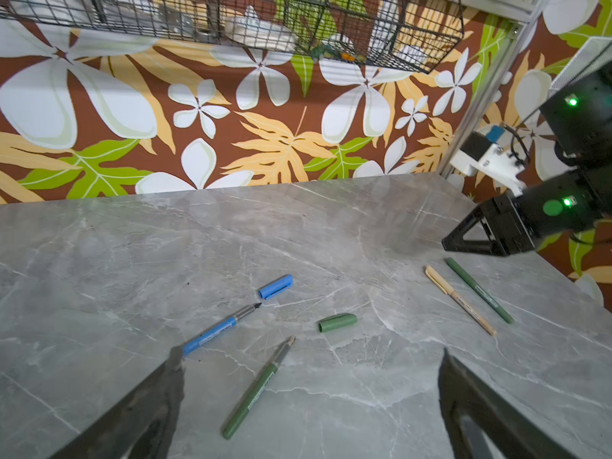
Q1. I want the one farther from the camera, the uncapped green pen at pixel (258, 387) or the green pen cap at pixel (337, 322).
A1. the green pen cap

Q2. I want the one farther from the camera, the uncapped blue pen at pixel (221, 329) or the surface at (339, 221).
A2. the surface at (339, 221)

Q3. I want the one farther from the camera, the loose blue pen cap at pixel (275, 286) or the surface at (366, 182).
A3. the surface at (366, 182)

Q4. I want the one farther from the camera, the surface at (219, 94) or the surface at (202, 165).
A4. the surface at (202, 165)

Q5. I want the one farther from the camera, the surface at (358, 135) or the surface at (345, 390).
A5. the surface at (358, 135)

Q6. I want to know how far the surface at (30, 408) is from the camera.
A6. 25.8 centimetres

